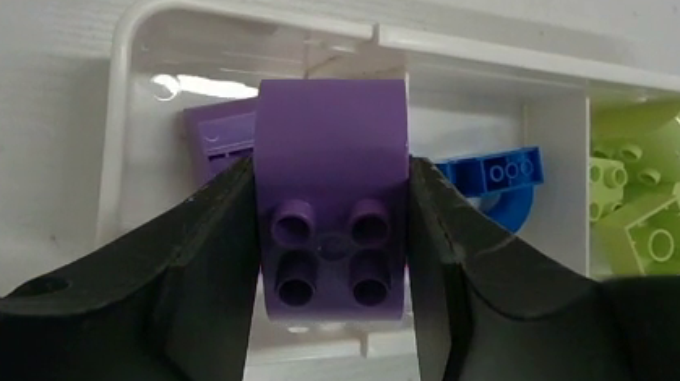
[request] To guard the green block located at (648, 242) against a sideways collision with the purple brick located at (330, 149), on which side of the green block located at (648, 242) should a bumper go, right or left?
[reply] left
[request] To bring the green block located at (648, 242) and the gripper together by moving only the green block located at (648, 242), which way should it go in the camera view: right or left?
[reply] left
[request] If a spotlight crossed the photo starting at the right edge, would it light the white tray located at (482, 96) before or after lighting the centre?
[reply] before
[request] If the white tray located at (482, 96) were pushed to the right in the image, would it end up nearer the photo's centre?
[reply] no
